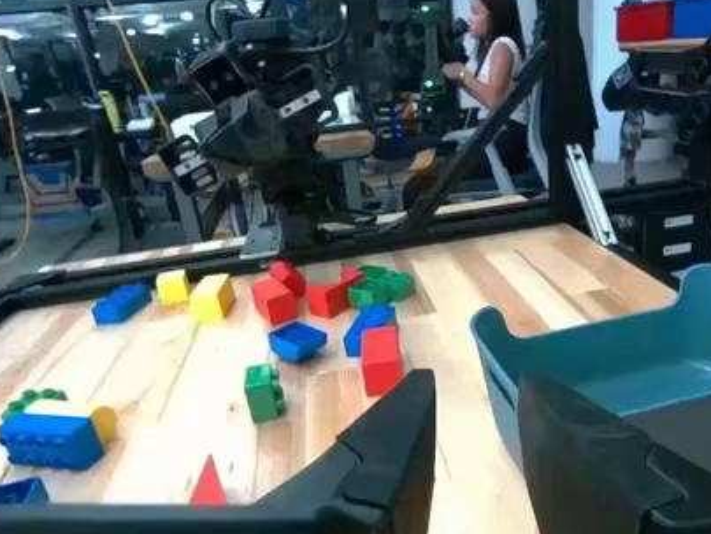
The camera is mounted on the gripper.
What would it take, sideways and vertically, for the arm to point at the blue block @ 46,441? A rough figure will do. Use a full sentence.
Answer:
The in-plane displacement between the gripper axis and the blue block @ 46,441 amounts to 0.25 m to the left and 0.15 m down.
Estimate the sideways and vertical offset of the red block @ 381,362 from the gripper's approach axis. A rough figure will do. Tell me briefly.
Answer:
It's 0.04 m to the left and 0.12 m down.
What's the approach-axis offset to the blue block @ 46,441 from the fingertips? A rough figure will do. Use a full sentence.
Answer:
The approach depth from the fingertips to the blue block @ 46,441 is about 0.20 m.
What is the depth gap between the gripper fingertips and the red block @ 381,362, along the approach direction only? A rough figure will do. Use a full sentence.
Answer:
Along where the gripper points, the separation between its tips and the red block @ 381,362 is 0.25 m.
